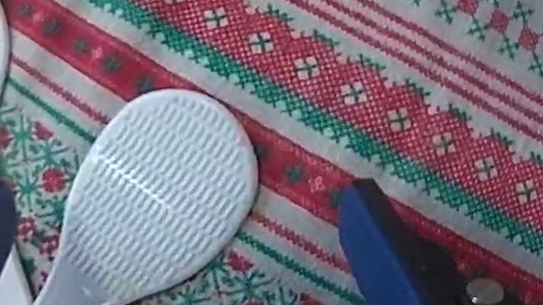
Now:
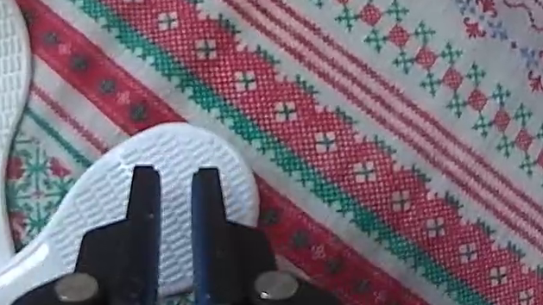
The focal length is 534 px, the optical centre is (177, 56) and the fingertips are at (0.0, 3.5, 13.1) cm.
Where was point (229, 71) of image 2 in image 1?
[198, 11]
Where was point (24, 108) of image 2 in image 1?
[5, 79]
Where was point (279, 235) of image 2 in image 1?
[272, 172]
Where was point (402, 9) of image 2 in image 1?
out of view
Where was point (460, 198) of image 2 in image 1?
[467, 109]
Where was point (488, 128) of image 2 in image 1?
[485, 32]
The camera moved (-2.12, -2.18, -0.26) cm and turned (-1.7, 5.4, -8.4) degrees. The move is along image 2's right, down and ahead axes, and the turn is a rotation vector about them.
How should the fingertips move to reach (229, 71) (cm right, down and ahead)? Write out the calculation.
Same point in image 1: (198, 11)
Lens distortion: small
Corrected for the turn = (198, 11) rotated by (1.7, -5.4, 8.4) degrees = (155, -5)
Disparity in y = -5 - 71 = -76 px
Pixels from centre = -5 - 56 = -61 px
Depth = (focal length · move down - pixels from centre · move ahead) / disparity = (534 · (-2.18) - (-61) · (-0.26)) / (-76) = (-1164.12 - 15.86) / (-76) = -1179.98 / (-76) = 15.5 cm
Right of the camera = (x - centre x) · depth / focal length = (229 - 177) · 15.5 / 534 = 1.5 cm
Down from the camera = (y - centre y) · depth / focal length = (71 - 56) · 15.5 / 534 = 0.4 cm
Offset = (right, down, depth) - fingertips = (1.5, 0.4, 15.5) - (0.0, 3.5, 13.1) = (1.5, -3.1, 2.4) cm
Between the fingers? no
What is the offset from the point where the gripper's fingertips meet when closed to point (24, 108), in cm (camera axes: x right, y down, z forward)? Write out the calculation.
Same point in image 1: (5, 79)
Lens distortion: small
Corrected for the turn = (5, 79) rotated by (1.7, -5.4, 8.4) degrees = (-53, 34)
Disparity in x = -53 - 24 = -77 px
Pixels from centre = -53 - 177 = -230 px
Depth = (focal length · move right - pixels from centre · move ahead) / disparity = (534 · (-2.12) - (-230) · (-0.26)) / (-77) = (-1132.08 - 59.8) / (-77) = -1191.88 / (-77) = 15.5 cm
Right of the camera ≈ -4.6 cm
Down from the camera ≈ 1.6 cm
Offset = (right, down, depth) - fingertips = (-4.6, 1.6, 15.5) - (0.0, 3.5, 13.1) = (-4.6, -1.9, 2.4) cm
Between the fingers? no
